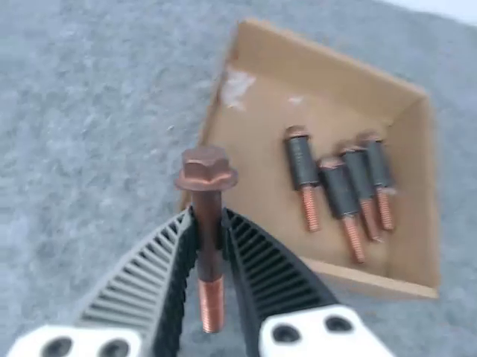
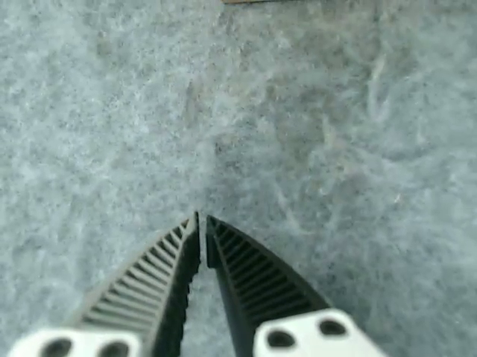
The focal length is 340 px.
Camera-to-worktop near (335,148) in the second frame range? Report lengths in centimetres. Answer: 13.9 cm
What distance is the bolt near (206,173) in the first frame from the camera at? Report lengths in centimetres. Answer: 10.6 cm
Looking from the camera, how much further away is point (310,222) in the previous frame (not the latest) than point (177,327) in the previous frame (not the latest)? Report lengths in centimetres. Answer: 15.8 cm
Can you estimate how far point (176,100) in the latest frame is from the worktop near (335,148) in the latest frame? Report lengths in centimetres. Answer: 7.1 cm
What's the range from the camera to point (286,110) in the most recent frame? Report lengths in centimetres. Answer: 14.2 cm
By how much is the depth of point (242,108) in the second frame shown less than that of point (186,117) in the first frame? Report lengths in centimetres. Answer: 11.2 cm
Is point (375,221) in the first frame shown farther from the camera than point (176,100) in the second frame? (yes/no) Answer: yes
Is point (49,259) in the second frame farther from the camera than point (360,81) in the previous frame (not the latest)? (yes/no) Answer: no
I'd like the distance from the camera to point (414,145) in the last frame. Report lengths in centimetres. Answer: 13.7 cm
